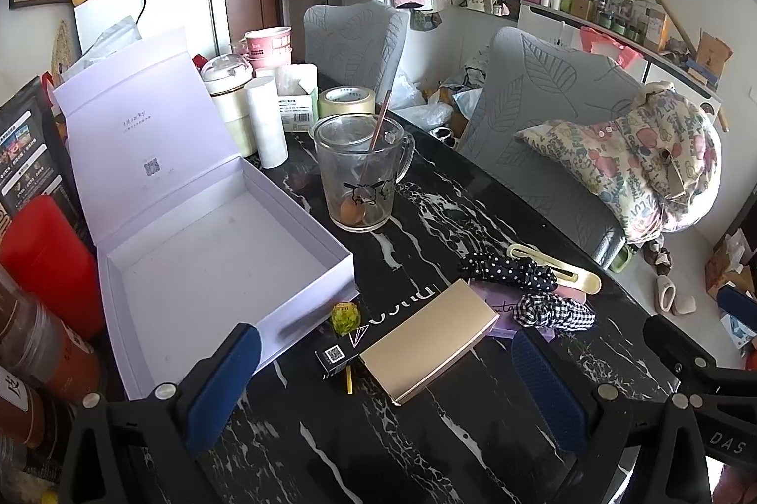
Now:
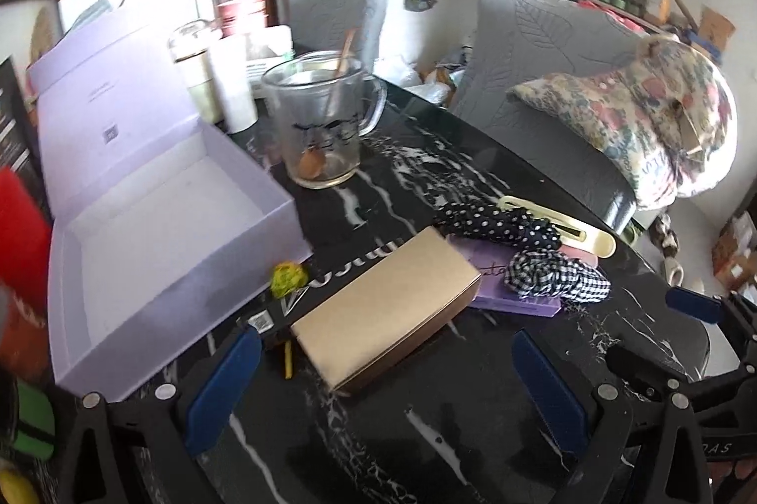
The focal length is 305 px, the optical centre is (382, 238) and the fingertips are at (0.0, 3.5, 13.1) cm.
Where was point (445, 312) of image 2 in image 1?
[471, 344]
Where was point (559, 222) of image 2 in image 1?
[556, 267]
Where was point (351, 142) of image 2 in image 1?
[389, 196]
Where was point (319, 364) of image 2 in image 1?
[381, 384]
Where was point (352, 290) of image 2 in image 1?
[405, 329]
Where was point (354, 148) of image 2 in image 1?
[390, 200]
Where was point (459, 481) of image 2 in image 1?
[481, 466]
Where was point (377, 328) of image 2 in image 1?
[423, 356]
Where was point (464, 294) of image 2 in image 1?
[485, 330]
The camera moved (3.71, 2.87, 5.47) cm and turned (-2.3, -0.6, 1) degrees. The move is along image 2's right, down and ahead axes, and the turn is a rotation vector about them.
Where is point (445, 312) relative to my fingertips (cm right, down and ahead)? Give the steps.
Same point in image 1: (471, 344)
Lens distortion: too large to triangulate
Estimated depth ≈ 16.2 cm
Right of the camera ≈ 3.5 cm
Down from the camera ≈ 4.1 cm
Offset = (right, down, depth) − fingertips = (3.5, 4.1, 16.2) − (0.0, 3.5, 13.1) = (3.5, 0.6, 3.1) cm
Would closing now pinch that exact spot? no
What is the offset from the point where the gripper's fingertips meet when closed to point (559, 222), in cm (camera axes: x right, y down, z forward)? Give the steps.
Same point in image 1: (556, 267)
Lens distortion: too large to triangulate
Estimated depth ≈ 21.9 cm
Right of the camera ≈ 14.4 cm
Down from the camera ≈ -1.3 cm
Offset = (right, down, depth) − fingertips = (14.4, -1.3, 21.9) − (0.0, 3.5, 13.1) = (14.4, -4.8, 8.8) cm
Would closing now pinch that exact spot? no
